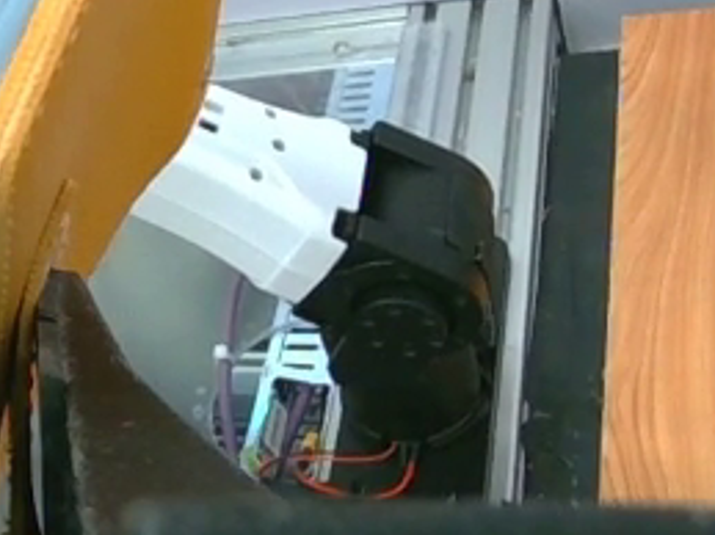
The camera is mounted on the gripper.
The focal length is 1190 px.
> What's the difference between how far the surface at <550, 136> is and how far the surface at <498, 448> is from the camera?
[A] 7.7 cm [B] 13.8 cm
B
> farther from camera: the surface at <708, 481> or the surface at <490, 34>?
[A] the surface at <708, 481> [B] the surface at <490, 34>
B
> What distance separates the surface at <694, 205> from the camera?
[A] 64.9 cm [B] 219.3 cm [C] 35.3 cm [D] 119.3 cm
A
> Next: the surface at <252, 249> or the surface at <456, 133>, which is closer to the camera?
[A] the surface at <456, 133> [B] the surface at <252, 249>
B
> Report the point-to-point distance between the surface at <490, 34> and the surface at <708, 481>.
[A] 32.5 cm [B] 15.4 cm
A
